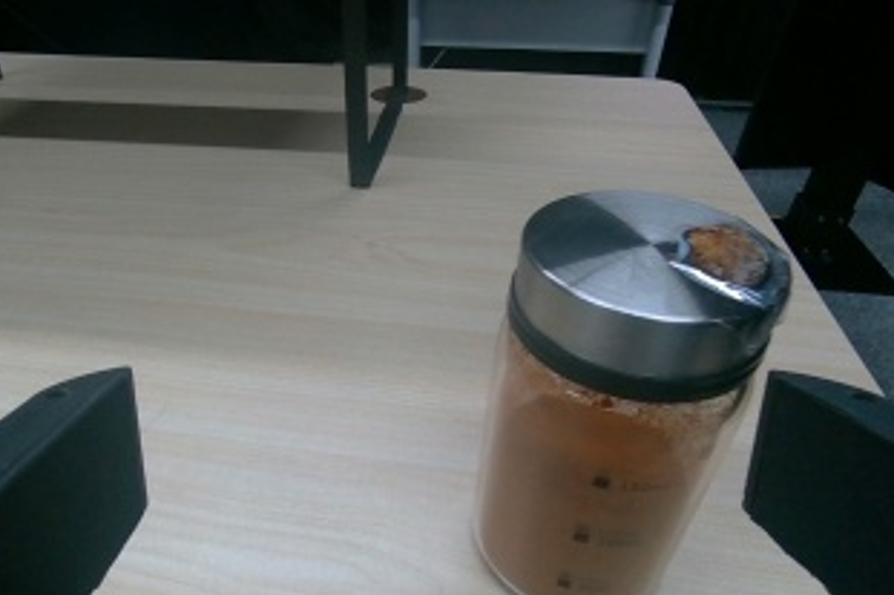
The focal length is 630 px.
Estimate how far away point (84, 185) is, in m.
0.391
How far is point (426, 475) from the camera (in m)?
0.202
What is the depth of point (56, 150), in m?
0.437
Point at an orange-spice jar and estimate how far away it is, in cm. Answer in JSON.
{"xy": [651, 280], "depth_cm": 11.2}
